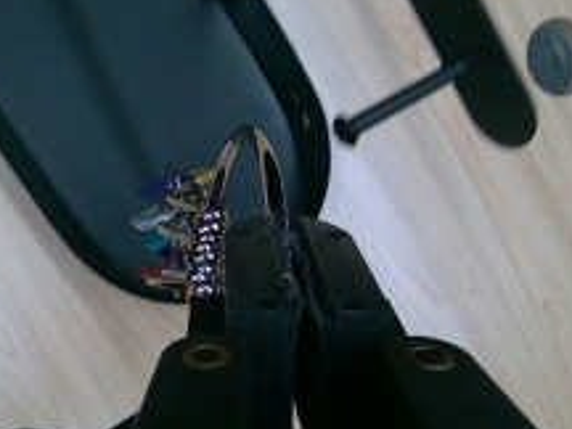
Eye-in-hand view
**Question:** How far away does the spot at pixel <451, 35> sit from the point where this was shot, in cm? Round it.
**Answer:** 16 cm.

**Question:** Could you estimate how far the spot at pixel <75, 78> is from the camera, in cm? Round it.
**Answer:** 31 cm.

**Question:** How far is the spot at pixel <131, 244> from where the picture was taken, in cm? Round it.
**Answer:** 32 cm.

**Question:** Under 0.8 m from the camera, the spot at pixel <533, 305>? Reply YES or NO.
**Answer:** YES.

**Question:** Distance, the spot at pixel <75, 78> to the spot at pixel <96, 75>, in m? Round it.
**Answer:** 0.01 m.

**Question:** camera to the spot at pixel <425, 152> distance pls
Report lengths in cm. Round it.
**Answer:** 37 cm.

